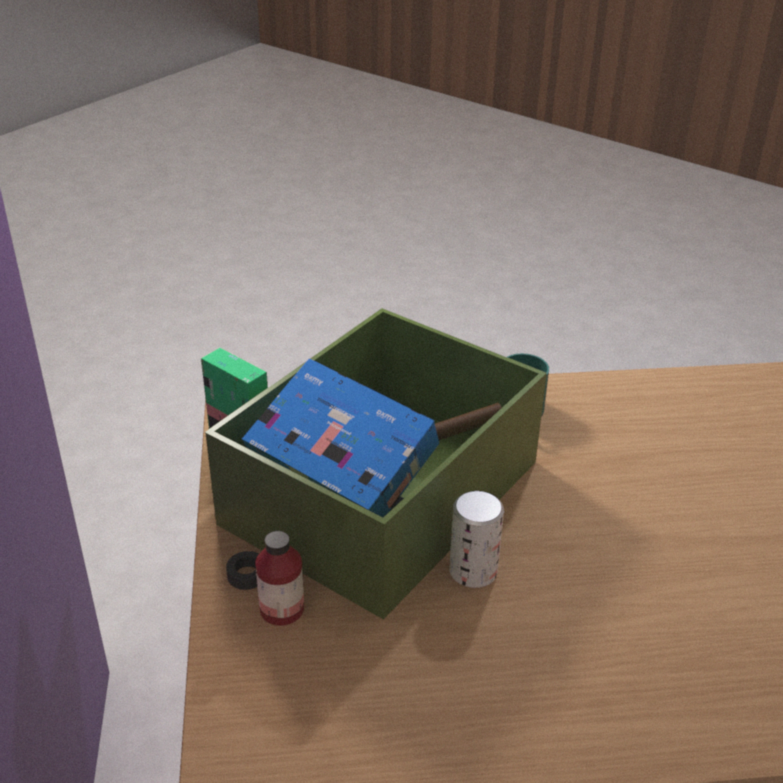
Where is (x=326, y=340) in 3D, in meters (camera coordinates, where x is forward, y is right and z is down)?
(3.211, -0.198, -0.155)

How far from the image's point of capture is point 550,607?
139.1 centimetres

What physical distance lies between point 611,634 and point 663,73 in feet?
11.064

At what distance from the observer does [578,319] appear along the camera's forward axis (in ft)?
10.913

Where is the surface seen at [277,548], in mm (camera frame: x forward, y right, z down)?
(1299, -141, 194)

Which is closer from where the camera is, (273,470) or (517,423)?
(273,470)

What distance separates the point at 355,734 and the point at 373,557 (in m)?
0.214

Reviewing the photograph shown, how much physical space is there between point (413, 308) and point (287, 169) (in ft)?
3.830

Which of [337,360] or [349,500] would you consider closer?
[349,500]

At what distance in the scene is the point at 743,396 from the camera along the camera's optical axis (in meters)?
1.781

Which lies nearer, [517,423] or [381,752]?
[381,752]

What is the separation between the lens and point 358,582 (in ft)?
4.477

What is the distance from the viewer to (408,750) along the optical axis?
3.975 ft

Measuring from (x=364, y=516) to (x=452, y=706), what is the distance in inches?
9.90

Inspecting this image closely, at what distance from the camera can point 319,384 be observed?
1455 millimetres

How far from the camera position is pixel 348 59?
5.183 m

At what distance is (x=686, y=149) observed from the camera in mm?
4309
